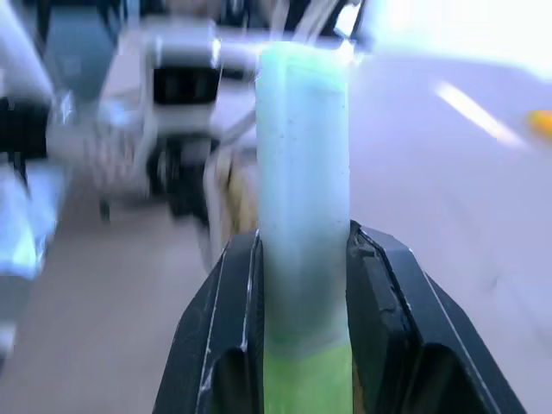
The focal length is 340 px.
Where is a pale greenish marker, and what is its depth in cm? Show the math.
Position in the image: (302, 88)
Endpoints: (259, 229), (348, 228)
Apparent size = √((348 - 259)² + (229 - 228)²) = 89 px
True size ≈ 2.4 cm
Depth = focal length · true size / apparent size = 340 · 2.4 / 89 = 9.2 cm
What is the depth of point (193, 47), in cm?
20.7
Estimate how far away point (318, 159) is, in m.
0.088
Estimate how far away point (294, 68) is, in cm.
8.5
